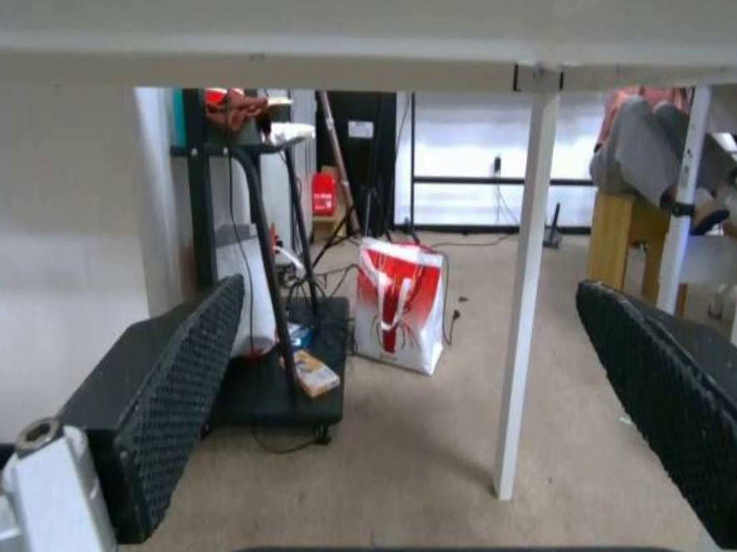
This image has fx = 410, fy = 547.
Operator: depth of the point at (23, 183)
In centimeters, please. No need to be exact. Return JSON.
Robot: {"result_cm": 84}
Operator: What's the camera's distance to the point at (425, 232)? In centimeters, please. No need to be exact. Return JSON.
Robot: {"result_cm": 302}
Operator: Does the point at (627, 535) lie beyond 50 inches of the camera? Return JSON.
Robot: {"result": false}
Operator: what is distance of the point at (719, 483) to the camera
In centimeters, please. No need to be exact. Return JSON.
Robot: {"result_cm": 7}
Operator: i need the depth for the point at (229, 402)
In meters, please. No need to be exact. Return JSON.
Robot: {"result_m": 1.08}
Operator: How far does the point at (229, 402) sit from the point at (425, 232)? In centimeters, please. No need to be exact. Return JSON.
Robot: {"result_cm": 215}
